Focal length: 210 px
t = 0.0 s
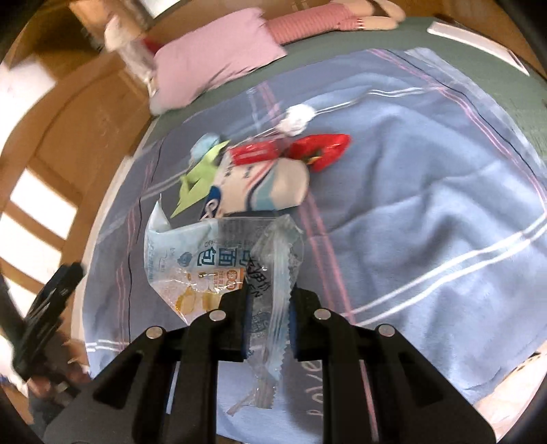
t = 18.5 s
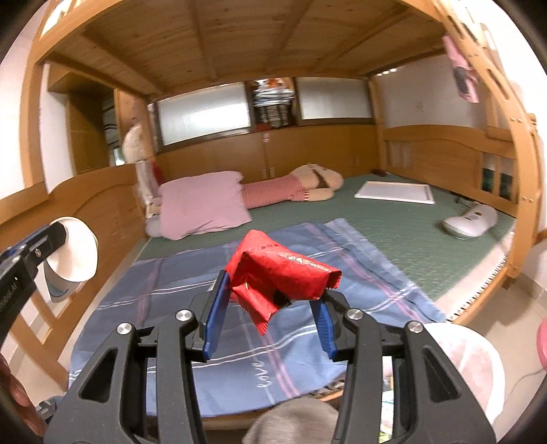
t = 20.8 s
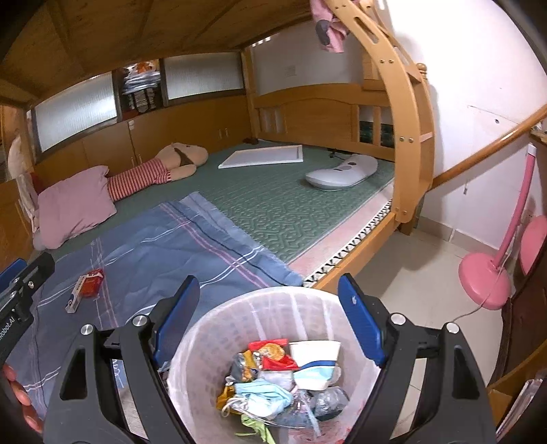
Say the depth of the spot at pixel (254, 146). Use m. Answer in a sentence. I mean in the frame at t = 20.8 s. The camera's distance to the spot at pixel (254, 146) comes out to 1.629 m.
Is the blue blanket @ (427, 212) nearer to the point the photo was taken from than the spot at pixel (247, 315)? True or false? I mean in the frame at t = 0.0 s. false
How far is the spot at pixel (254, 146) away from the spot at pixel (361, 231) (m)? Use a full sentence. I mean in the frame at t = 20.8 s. The vector from the spot at pixel (254, 146) to the spot at pixel (361, 231) has a length of 1.306 m.
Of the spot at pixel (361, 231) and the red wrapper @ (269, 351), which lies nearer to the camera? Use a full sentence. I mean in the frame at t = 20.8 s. The spot at pixel (361, 231) and the red wrapper @ (269, 351) differ in depth, and the closer of them is the red wrapper @ (269, 351).
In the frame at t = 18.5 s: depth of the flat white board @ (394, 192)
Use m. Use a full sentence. From the lens, the flat white board @ (394, 192) is about 1.160 m away.
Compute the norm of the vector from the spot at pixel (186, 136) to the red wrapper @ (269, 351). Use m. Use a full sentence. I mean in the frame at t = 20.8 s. The 3D distance between the spot at pixel (186, 136) and the red wrapper @ (269, 351) comes to 1.609 m.
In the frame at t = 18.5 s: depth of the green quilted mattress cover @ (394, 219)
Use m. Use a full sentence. The estimated depth of the green quilted mattress cover @ (394, 219) from the camera is 0.853 m.
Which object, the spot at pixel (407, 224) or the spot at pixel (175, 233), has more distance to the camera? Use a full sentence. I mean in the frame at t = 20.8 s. Of the pair the spot at pixel (407, 224) and the spot at pixel (175, 233), the one farther out is the spot at pixel (407, 224).
